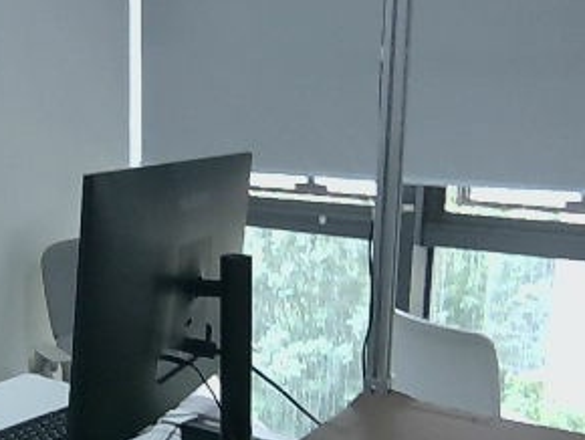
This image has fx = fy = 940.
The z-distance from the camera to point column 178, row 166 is 1.14 meters.
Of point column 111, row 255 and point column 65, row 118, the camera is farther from point column 65, row 118.
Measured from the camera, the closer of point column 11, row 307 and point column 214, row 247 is point column 214, row 247.
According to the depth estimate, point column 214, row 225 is 1.29 meters from the camera.
